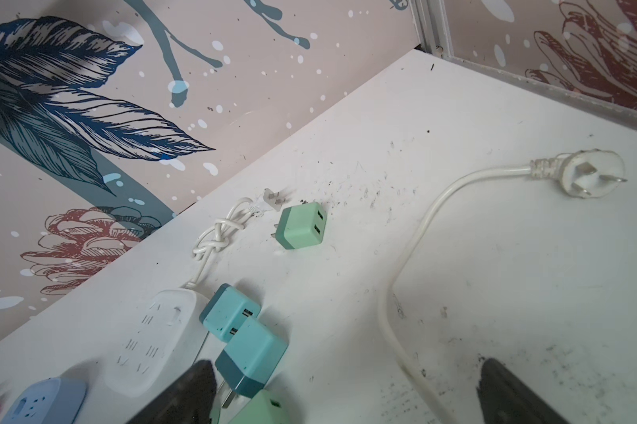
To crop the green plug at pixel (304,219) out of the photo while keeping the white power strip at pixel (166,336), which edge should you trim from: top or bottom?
top

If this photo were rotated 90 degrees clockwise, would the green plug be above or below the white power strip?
below

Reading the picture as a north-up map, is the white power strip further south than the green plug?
yes

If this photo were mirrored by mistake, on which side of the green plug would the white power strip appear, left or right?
right

